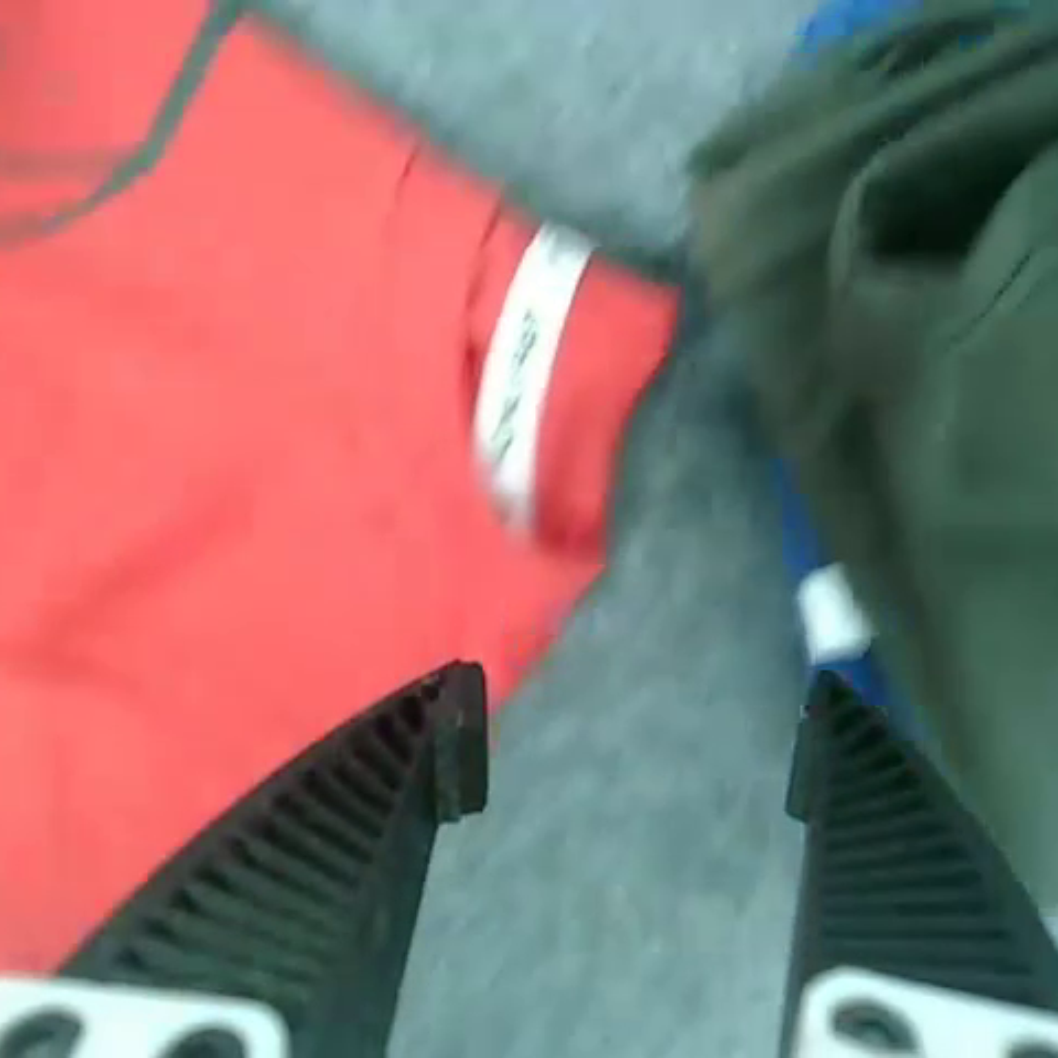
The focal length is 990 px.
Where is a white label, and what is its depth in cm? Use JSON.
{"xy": [519, 364], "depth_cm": 19.3}
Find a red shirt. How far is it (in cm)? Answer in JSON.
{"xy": [166, 512], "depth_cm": 19.3}
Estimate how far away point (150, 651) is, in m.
0.20
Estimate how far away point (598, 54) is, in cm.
18.8
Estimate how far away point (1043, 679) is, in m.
0.16
